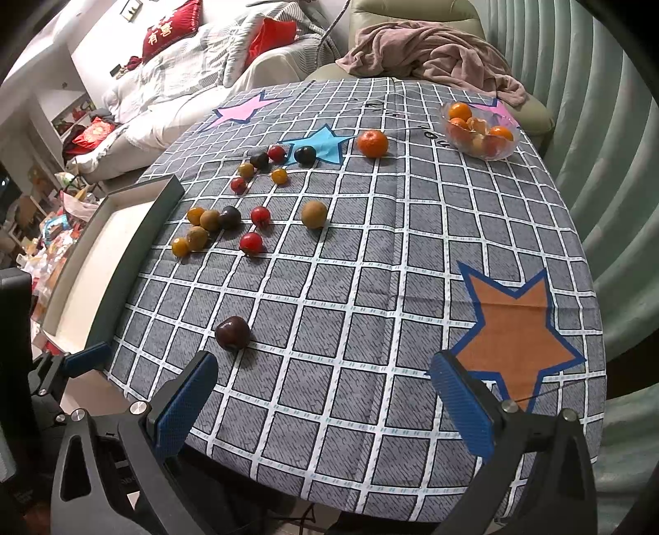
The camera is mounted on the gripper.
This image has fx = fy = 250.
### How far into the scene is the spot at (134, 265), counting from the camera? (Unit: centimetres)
Approximately 25.0 cm.

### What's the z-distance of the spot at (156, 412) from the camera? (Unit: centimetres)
Roughly 6.3 cm from the viewpoint.

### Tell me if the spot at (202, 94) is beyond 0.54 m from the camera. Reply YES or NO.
YES.

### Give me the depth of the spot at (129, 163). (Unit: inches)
The spot at (129, 163) sits about 54.3 in away.

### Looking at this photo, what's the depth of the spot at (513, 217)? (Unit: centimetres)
21.6 cm from the camera.

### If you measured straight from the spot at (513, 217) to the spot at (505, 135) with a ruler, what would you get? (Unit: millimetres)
126 mm or so.

